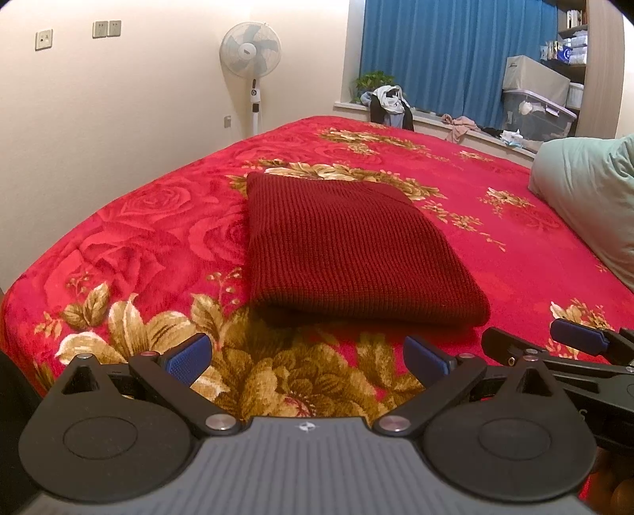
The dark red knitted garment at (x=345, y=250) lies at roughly 30.3 cm from the camera.
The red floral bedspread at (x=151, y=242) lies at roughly 40.2 cm from the camera.
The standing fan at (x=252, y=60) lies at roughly 161.2 cm from the camera.
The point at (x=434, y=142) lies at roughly 127.4 cm from the camera.
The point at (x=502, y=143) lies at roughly 161.8 cm from the camera.
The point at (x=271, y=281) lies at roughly 26.9 cm from the camera.
